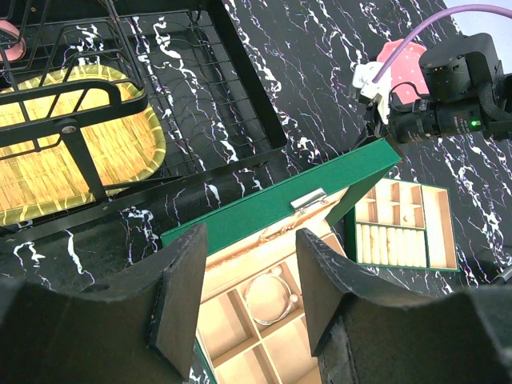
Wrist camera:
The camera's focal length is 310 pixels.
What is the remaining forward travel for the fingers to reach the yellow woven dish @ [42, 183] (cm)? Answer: 15.4
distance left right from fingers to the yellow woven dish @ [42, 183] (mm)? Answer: 244 to the left
